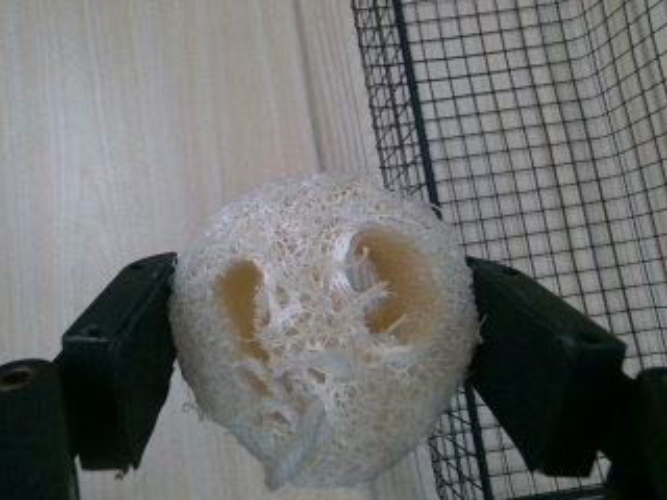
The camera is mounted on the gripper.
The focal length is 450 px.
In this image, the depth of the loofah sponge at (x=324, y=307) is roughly 0.079 m.
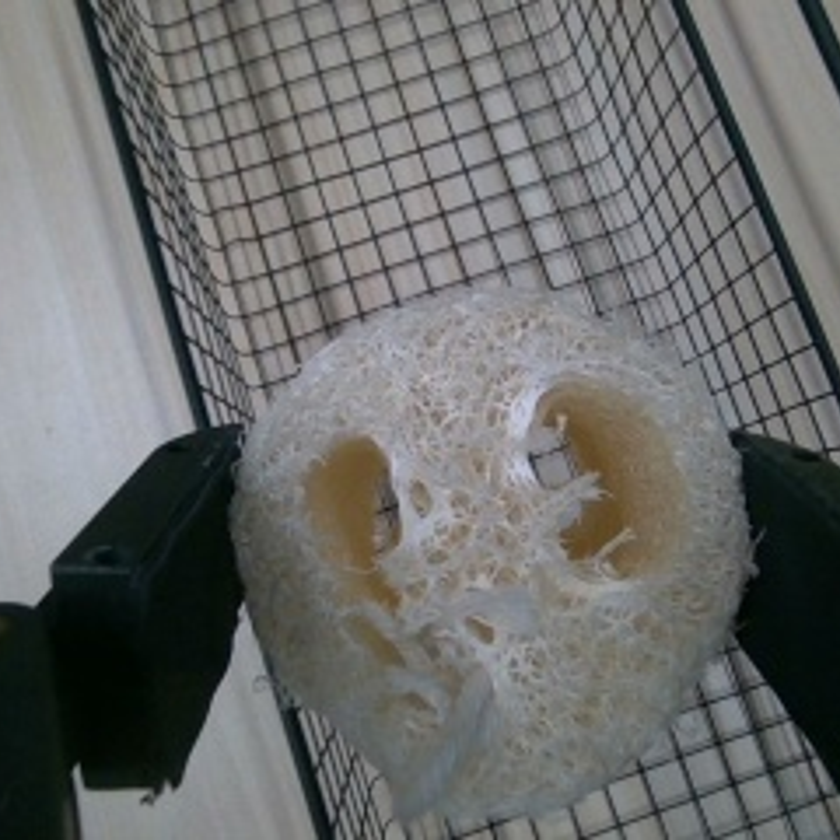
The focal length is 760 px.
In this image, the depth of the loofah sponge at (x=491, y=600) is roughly 0.077 m.
